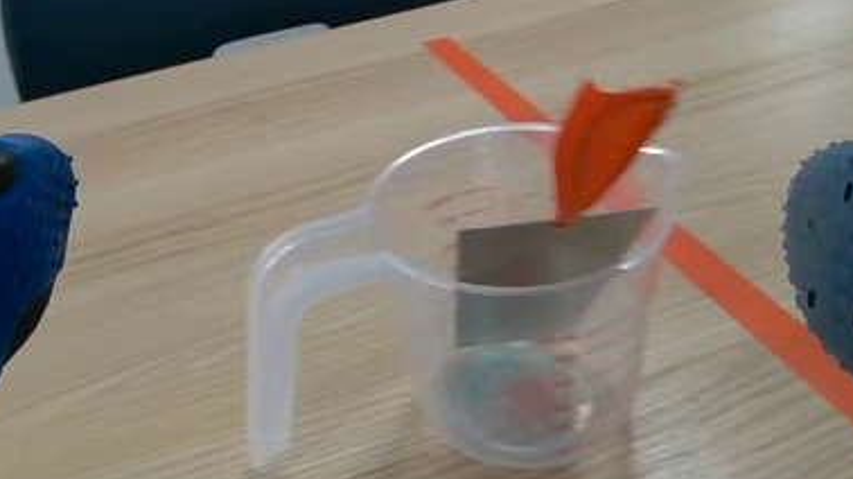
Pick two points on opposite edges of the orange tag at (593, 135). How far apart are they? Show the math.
Actual size: about 1.4 cm
Opposite edges: (568, 115), (628, 163)
Size in pixels = sqrt((628 - 568)^2 + (163 - 115)^2) = 77 px
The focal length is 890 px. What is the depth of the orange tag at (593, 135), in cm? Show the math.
Depth = focal length * actual size / size in pixels = 890 * 1.4 / 77 = 16.2 cm
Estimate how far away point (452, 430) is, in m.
0.28
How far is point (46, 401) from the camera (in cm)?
34.5
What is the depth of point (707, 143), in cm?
44.6
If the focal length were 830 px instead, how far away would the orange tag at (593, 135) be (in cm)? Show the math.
Depth = focal length * actual size / size in pixels = 830 * 1.4 / 77 = 15.1 cm
